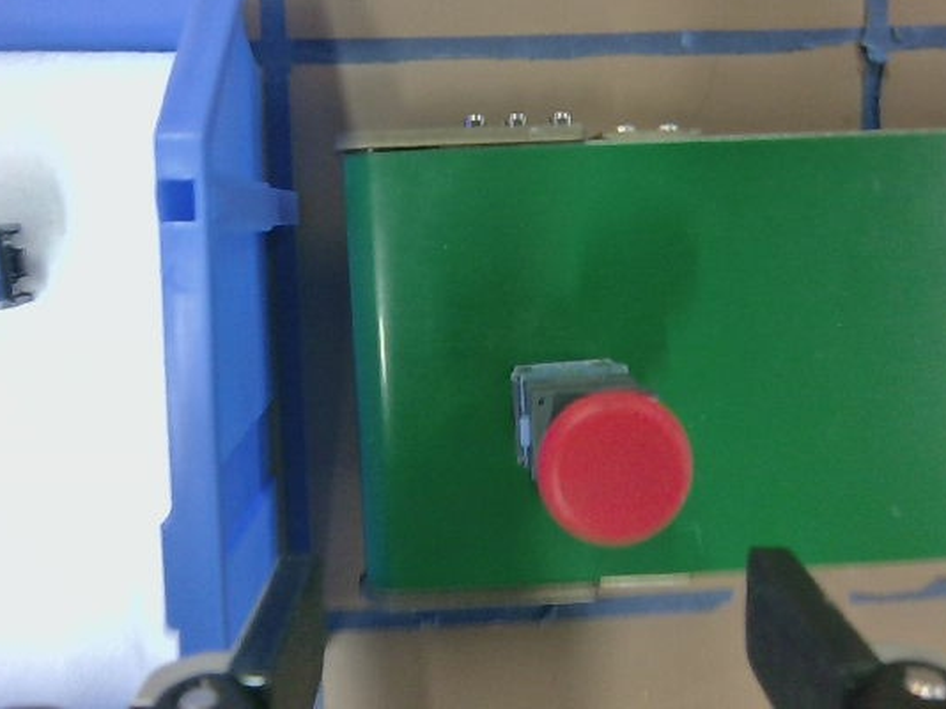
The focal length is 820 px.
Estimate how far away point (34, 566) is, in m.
0.310
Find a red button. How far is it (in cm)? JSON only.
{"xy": [615, 456], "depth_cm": 20.5}
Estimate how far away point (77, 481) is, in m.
0.308
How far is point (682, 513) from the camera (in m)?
0.276
